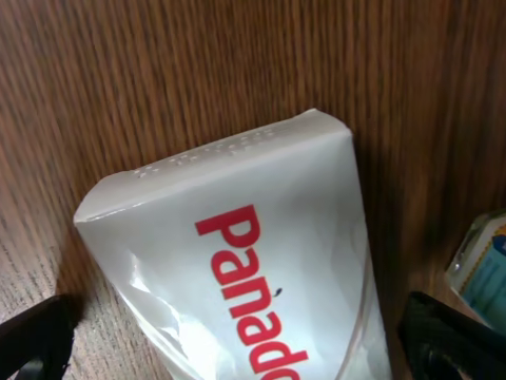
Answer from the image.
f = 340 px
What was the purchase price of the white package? The purchase price of the white package cannot be determined from this photograph.
How much should the claw move across and up or down to aim at the white box at <249, 263>? Roughly is fine. 0.00 m right, 0.03 m up
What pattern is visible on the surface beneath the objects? The brown surface displays a streaked wood-grain pattern.
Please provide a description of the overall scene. A white box with red lettering beginning "Panado" rests on a brown wood-grain surface. Part of another item with blue and pale colouring is visible at the right edge. Dark gripper fingers appear at the lower left and lower right.
